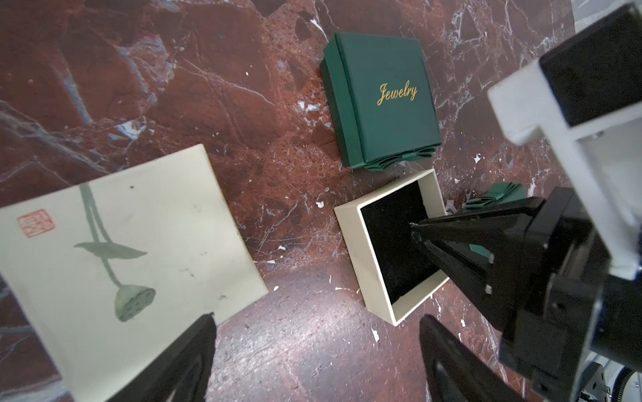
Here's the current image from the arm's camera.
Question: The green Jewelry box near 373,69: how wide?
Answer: I'd estimate 9 cm.

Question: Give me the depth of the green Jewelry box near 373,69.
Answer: 16 cm.

